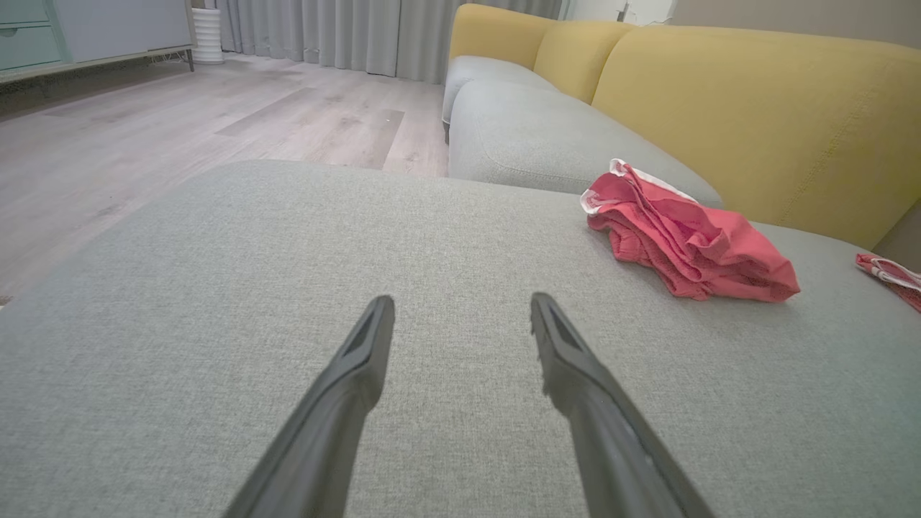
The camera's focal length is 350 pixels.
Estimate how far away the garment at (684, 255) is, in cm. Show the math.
Real size ≈ 7.5 cm
Opposite edges: (669, 290), (707, 207)
Size in the image = √((707 - 669)² + (290 - 207)²) = 91 px
Distance = focal length × real size / size in the image = 350 × 7.5 / 91 = 28.8 cm
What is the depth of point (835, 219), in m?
0.672
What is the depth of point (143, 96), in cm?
177.5
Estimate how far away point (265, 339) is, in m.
0.210
